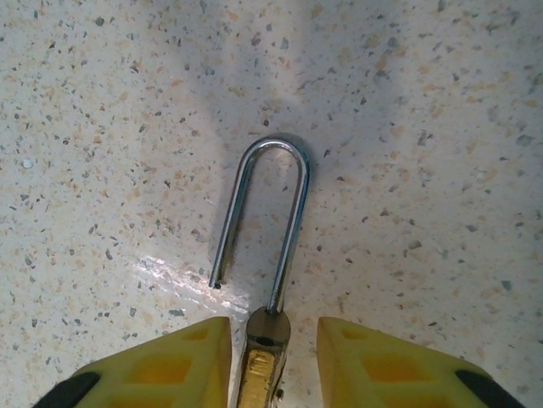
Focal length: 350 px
Length of the straight line joining the padlock at pixel <266, 345> and the spot at <507, 23>?
Answer:
Roughly 0.112 meters.
How much more remote from the camera is the spot at <101, 21> than the padlock at pixel <266, 345>?
Answer:
Roughly 0.028 meters.
Judge whether the spot at <280, 33> lies more than 0.08 meters away from the camera. (Y/N)
Answer:
Y.
the spot at <507, 23> vs the spot at <422, 358>, which is further away
Answer:
The spot at <507, 23>.
